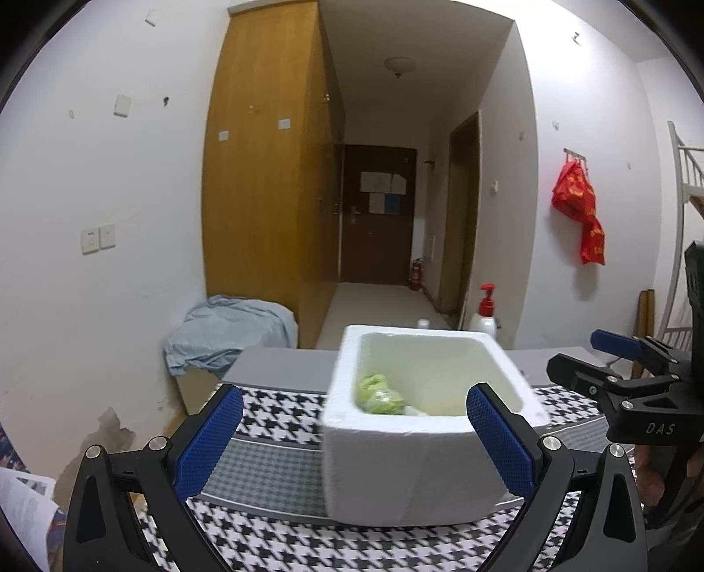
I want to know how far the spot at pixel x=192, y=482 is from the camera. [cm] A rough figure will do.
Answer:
6 cm
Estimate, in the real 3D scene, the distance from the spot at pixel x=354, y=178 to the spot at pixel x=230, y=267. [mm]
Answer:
2763 mm
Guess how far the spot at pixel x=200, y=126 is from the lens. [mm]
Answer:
1088 mm
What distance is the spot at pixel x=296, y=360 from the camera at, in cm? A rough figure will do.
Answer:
55 cm
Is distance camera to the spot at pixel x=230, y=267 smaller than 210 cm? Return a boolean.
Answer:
true
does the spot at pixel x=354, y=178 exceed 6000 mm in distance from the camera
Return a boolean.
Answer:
false
